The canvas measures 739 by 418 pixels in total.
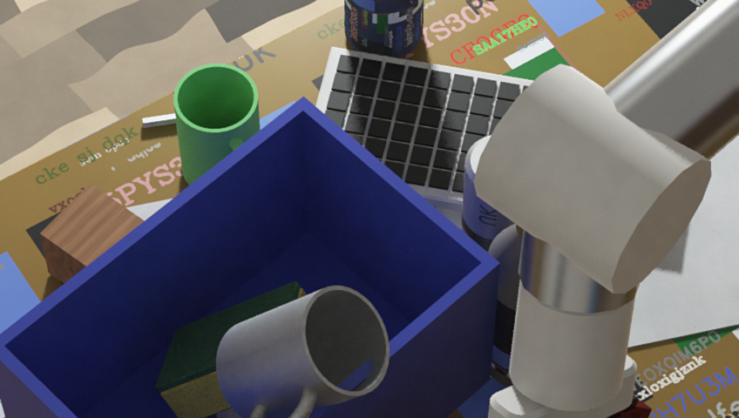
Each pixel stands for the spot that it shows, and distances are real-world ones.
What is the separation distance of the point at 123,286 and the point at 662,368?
420mm

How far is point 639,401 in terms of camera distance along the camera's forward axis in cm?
153.7

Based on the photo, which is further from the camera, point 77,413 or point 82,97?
point 82,97

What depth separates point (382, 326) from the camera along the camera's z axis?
1641 mm

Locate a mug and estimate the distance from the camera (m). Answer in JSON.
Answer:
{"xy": [213, 108], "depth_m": 1.923}

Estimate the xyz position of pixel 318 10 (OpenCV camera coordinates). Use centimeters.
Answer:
(-6.0, -23.3, 282.9)

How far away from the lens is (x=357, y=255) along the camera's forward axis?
185.3 centimetres

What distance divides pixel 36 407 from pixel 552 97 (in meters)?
0.477

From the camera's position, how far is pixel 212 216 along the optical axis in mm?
1760

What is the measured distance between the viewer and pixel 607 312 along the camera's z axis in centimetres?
141.3

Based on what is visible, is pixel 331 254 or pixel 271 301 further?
pixel 331 254

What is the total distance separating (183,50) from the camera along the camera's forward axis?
2.798 m

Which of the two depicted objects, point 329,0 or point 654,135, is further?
point 329,0

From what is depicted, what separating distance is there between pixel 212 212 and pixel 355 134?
217 millimetres

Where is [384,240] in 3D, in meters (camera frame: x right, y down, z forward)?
(0.011, 0.024, 1.795)

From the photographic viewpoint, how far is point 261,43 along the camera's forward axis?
9.197ft

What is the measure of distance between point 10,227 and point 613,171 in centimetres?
70.1

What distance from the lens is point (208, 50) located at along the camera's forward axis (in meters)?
2.797
